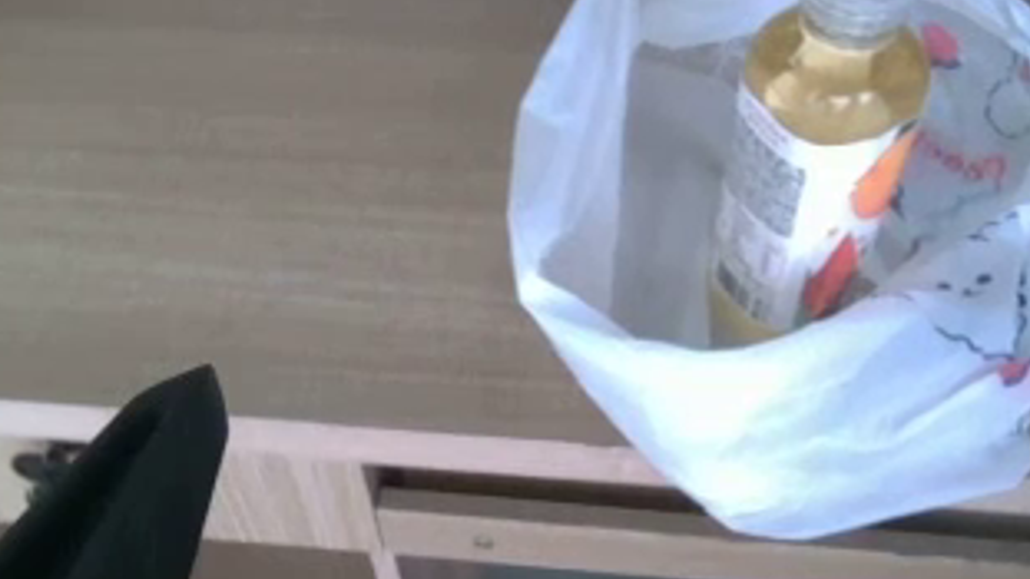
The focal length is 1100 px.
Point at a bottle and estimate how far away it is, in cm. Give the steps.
Position in the image: (839, 64)
Opposite edges: (741, 122), (902, 162)
Span in the image = √((902 - 741)² + (162 - 122)²) = 166 px
Actual span ≈ 6.2 cm
Distance = focal length · actual span / span in the image = 1100 · 6.2 / 166 = 41.1 cm
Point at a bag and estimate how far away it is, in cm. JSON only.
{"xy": [832, 428], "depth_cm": 39.2}
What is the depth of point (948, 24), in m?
0.536
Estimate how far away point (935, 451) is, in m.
0.416
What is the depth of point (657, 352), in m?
0.371
